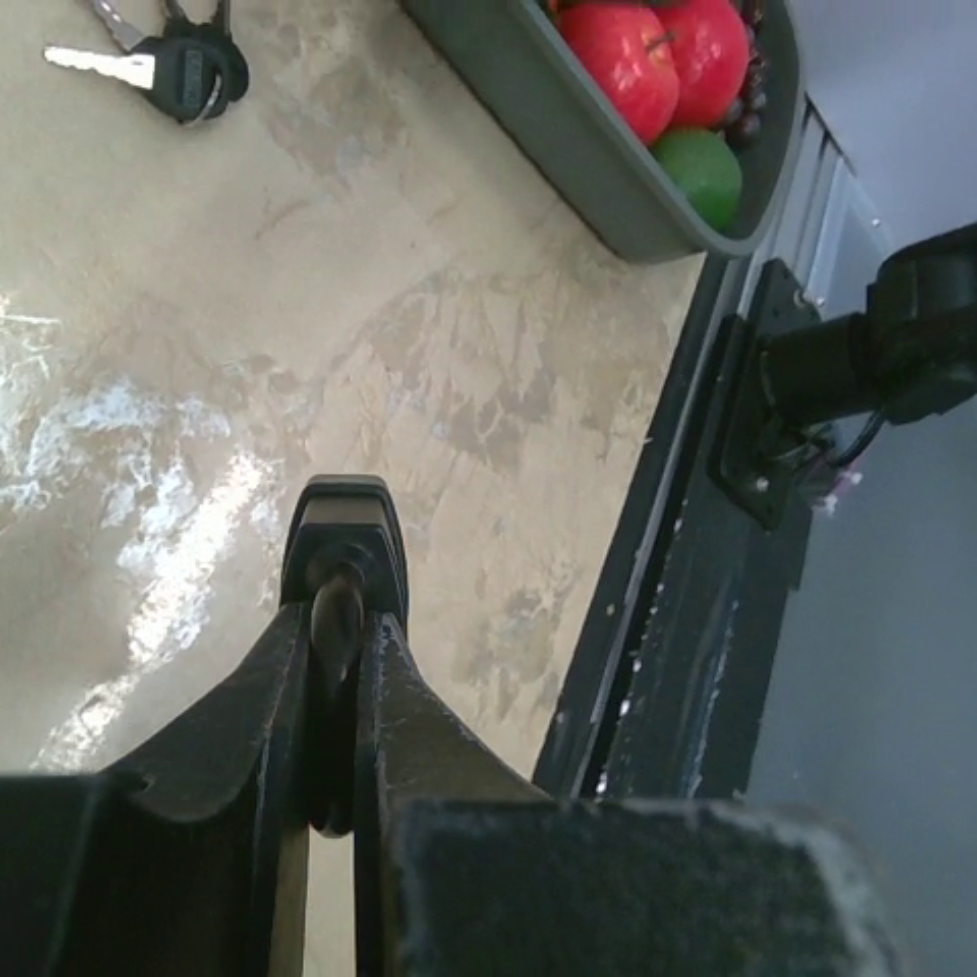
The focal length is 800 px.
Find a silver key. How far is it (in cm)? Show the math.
Pixel: (133, 70)
Opposite edges: (50, 62), (153, 73)
Size in the image = √((153 − 50)² + (73 − 62)²) = 104 px
Actual size ≈ 3.5 cm
Distance = focal length × actual size / size in the image = 800 × 3.5 / 104 = 26.9 cm
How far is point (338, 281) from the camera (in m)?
0.335
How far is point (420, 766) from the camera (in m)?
0.078
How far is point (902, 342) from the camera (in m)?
0.428
